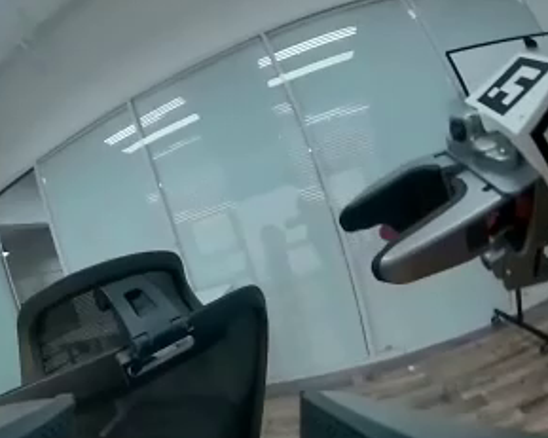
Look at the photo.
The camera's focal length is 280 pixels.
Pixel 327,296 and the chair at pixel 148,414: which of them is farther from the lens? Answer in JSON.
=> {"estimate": "pixel 327,296"}
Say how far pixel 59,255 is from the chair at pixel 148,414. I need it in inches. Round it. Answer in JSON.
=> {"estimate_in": 90}
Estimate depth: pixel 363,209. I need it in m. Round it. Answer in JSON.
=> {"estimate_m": 0.27}
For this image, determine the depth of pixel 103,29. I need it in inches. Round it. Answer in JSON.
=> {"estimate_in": 74}
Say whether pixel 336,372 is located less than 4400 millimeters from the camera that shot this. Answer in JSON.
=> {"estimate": true}
